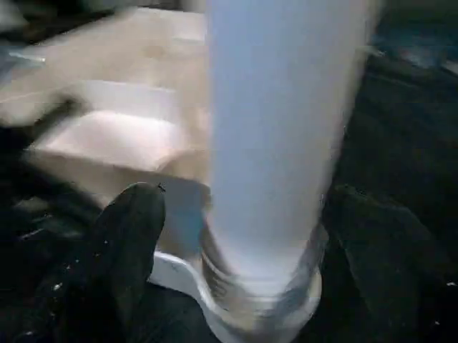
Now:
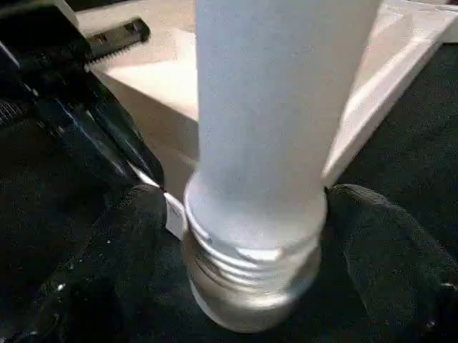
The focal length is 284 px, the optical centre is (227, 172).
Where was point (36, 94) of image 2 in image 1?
out of view
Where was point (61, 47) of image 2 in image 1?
out of view
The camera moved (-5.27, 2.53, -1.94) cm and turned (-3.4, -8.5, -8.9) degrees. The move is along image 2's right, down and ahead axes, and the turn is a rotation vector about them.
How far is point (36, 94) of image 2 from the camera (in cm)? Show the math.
Same point in image 1: out of view, so can't triangulate
Depth ≈ 13.6 cm
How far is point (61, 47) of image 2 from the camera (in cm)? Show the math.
Same point in image 1: out of view, so can't triangulate
Depth ≈ 13.9 cm
